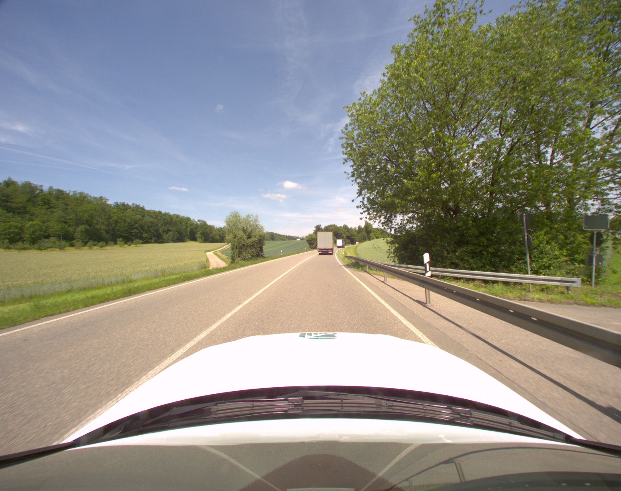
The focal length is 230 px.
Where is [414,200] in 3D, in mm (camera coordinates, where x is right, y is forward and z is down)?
(5150, 12025, -2245)

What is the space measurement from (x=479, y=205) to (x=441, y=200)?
60.9 inches

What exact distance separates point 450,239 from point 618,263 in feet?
125

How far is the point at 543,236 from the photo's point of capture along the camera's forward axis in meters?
9.91

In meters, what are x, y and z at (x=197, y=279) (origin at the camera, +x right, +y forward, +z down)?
(-5.86, 11.59, 1.72)

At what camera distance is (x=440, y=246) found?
11938 millimetres

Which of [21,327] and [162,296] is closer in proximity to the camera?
[21,327]

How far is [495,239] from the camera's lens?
10.8 meters

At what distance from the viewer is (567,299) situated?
304 inches

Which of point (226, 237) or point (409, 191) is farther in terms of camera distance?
point (226, 237)

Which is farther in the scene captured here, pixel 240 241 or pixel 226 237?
pixel 226 237

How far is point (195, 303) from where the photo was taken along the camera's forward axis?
6.42m

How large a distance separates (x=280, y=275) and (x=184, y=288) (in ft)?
15.0

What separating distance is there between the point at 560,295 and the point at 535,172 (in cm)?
433

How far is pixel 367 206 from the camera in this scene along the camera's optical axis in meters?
15.5

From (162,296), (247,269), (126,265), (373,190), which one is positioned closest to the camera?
(162,296)

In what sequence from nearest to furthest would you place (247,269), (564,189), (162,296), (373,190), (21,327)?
(21,327), (162,296), (564,189), (373,190), (247,269)

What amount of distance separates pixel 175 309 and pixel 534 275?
1196 cm

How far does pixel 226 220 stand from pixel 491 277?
127ft

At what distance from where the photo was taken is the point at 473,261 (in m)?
10.9

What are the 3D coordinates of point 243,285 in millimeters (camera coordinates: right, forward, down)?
(-2897, 9464, 1644)

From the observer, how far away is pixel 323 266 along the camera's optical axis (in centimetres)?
1787

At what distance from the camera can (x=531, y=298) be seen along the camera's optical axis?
792 centimetres
